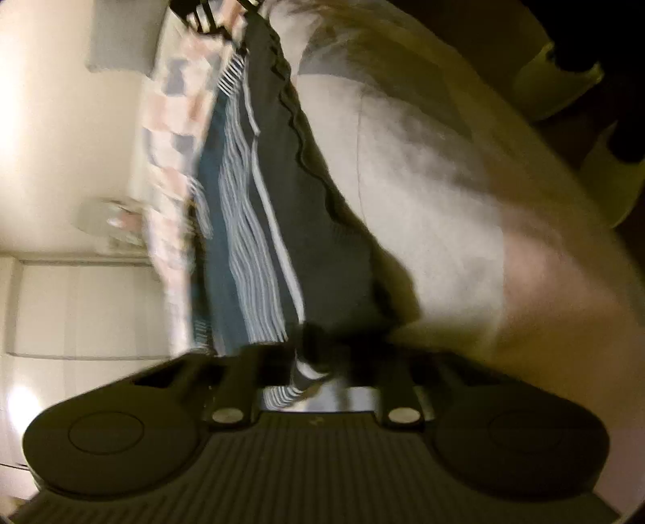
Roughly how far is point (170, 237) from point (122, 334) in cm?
145.9

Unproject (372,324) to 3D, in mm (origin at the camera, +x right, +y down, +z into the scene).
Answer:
(18, 23, 110)

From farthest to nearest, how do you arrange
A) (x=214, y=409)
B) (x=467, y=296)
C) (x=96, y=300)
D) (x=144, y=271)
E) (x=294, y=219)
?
(x=144, y=271) → (x=96, y=300) → (x=294, y=219) → (x=467, y=296) → (x=214, y=409)

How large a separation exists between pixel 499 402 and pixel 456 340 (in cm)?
3.8

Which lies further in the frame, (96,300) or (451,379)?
(96,300)

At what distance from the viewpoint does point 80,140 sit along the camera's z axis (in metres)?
1.246

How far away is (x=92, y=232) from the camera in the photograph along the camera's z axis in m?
1.876

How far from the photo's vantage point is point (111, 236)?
1.985m

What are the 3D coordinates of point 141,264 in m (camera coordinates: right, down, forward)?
(-1.587, 0.022, 2.303)

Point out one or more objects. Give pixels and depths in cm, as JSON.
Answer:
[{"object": "dark garment", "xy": [290, 169], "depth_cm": 16.5}, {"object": "white sheet", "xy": [423, 201], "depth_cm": 10.4}]

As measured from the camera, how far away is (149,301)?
86.68 inches

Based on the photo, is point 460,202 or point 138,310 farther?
point 138,310

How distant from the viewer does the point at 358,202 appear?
12.7 cm

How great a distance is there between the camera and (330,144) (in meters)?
0.142

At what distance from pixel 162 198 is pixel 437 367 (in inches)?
44.77

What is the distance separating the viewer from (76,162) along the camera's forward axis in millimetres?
1348

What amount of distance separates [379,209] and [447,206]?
0.029 metres

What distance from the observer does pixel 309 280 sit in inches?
5.42
